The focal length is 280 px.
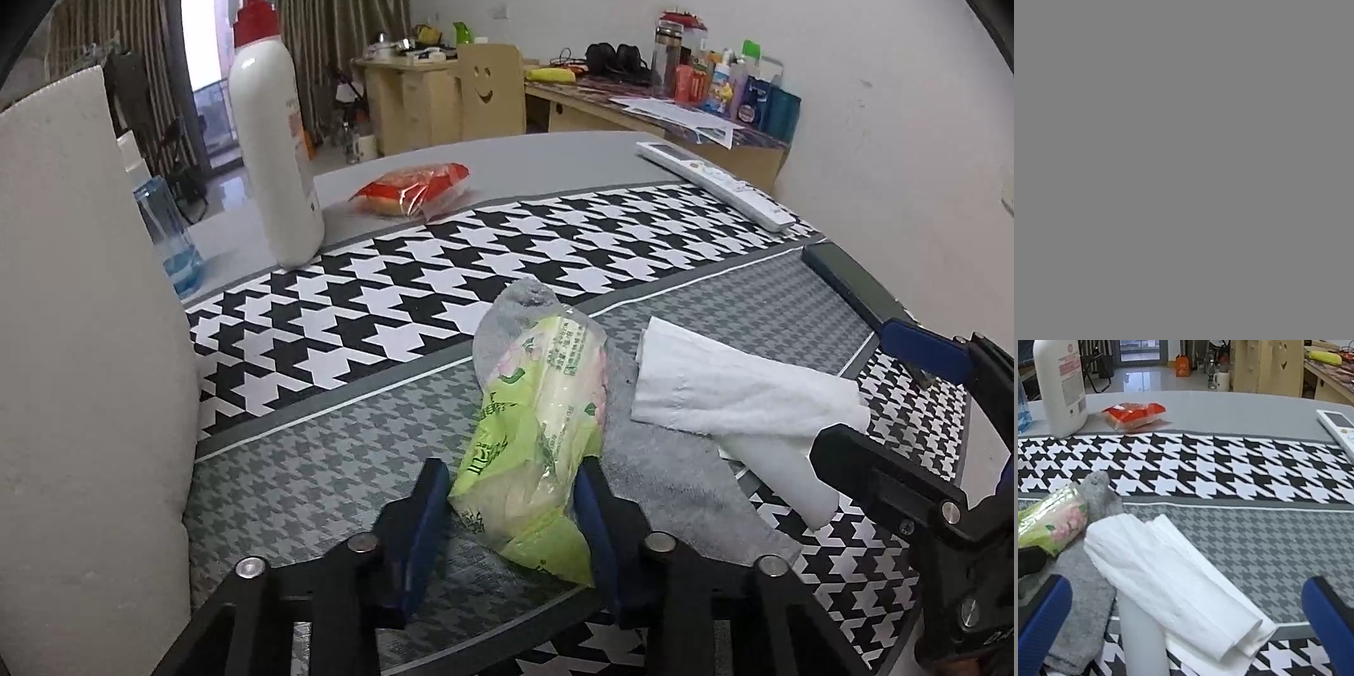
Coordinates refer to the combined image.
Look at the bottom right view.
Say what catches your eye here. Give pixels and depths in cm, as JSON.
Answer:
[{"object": "white tissues", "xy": [1181, 575], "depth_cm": 14.5}]

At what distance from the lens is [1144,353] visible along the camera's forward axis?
346.6 centimetres

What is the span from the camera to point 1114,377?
10.387 feet

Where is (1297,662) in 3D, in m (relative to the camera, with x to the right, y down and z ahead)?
(0.062, 0.087, 0.129)

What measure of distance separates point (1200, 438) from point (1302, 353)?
28.41 inches

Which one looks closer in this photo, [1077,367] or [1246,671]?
[1246,671]

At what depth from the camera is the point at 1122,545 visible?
0.524 feet

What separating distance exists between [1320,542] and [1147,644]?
0.479 feet

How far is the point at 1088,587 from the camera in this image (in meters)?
0.158

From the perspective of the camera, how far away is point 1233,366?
2.383 meters

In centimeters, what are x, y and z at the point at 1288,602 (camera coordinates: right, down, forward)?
(6.4, 6.0, 15.9)

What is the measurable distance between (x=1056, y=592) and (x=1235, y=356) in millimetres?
2617

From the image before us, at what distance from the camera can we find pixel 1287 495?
23.8 centimetres

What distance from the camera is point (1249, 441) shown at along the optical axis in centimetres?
30.9

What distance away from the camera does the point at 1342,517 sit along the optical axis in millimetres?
216

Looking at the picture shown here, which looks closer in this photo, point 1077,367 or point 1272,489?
point 1272,489

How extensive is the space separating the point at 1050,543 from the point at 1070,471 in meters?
0.119
